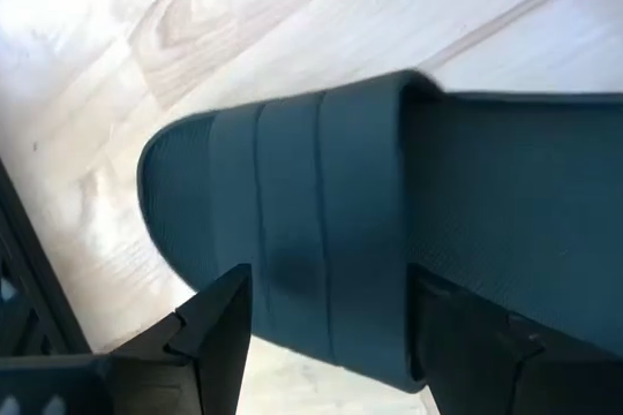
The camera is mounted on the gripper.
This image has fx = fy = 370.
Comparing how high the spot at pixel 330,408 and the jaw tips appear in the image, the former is lower.
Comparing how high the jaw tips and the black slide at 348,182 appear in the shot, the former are lower.
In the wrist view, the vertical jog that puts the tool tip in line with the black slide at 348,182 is 2.7 centimetres up.
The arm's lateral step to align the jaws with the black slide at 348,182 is 0.6 centimetres to the right.
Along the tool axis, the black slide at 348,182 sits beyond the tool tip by 0.5 centimetres.
